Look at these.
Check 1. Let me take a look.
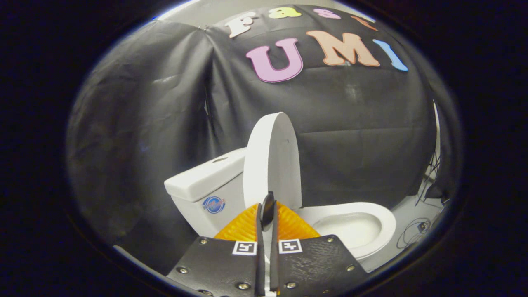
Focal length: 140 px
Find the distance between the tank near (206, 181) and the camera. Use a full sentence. The depth at the tank near (206, 181) is 216 millimeters.
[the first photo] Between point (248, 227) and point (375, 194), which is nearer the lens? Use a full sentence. For point (375, 194) versus point (248, 227), closer to the camera is point (248, 227).
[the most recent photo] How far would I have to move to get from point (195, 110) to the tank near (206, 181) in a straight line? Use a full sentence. In the real scene, point (195, 110) and the tank near (206, 181) are separated by 505 millimeters, point to point.
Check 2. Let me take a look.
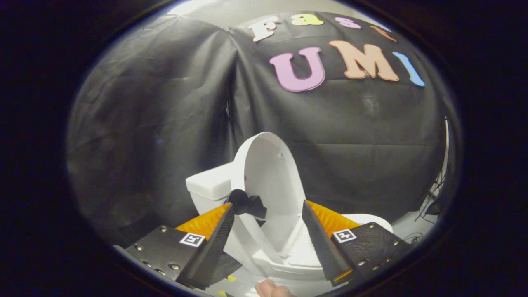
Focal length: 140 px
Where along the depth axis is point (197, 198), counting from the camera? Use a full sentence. The distance from the camera to point (197, 198) is 263 millimeters.
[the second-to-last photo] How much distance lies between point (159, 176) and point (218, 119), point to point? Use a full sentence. distance from point (159, 176) to point (218, 119) is roughly 438 millimeters
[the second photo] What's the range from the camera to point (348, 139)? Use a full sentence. Point (348, 139) sits 581 millimeters from the camera.
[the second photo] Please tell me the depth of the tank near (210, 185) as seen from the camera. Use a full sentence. The tank near (210, 185) has a depth from the camera of 235 millimeters.
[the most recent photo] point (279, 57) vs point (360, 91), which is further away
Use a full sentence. Of the two, point (279, 57) and point (360, 91), the farther is point (279, 57).
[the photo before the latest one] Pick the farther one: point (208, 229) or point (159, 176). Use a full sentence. Out of point (208, 229) and point (159, 176), the one further from the camera is point (159, 176).
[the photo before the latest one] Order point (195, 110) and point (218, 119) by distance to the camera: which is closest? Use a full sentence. When point (195, 110) and point (218, 119) are compared by distance to the camera, the closer is point (195, 110).
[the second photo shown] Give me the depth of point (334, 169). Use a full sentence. Point (334, 169) lies at roughly 641 millimeters from the camera.
